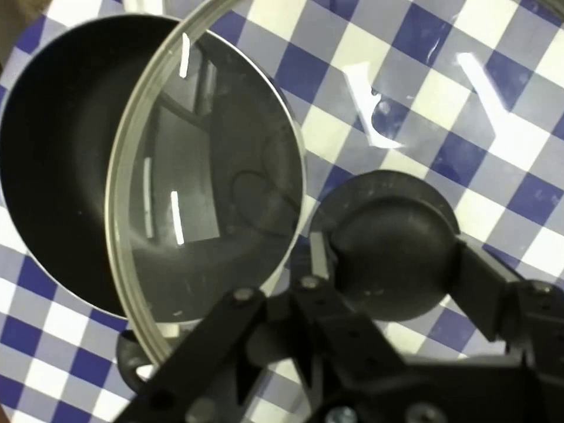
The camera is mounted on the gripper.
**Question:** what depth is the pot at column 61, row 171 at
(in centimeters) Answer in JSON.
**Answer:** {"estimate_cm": 41.6}

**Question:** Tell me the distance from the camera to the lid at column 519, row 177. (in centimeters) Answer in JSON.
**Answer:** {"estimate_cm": 40.5}

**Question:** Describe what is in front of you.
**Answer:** My black gripper is holding a transparent glass lid by its round black knob. Below the lid, on the left, is a pot with a dark interior. Everything is over a blue and white checkered cloth.

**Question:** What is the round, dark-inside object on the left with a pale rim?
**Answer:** A cooking pot

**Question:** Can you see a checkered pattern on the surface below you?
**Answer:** Yes, the surface has a checkered pattern.

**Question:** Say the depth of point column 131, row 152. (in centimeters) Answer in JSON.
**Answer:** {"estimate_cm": 20.6}

